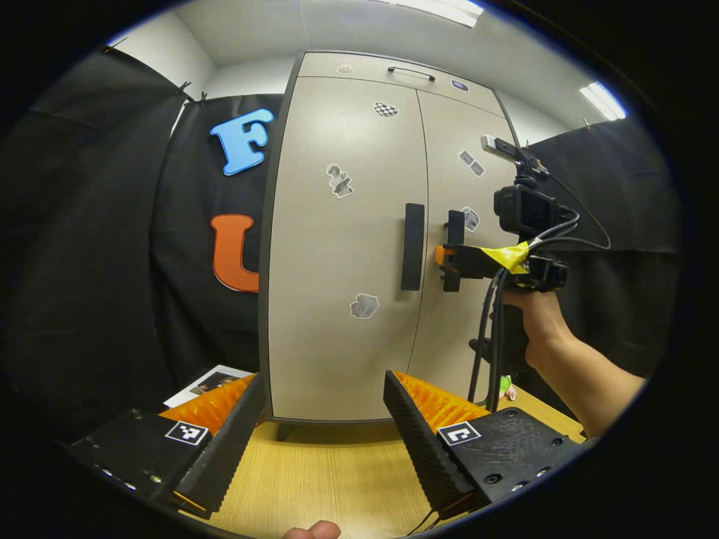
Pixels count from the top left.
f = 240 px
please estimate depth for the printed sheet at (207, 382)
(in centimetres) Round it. 46
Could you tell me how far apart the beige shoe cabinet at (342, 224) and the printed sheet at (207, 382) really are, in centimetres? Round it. 55
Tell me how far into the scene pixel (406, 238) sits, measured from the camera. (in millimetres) 349
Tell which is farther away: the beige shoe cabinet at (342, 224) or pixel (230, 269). pixel (230, 269)
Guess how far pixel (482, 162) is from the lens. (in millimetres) 397
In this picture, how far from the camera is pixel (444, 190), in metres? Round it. 0.39
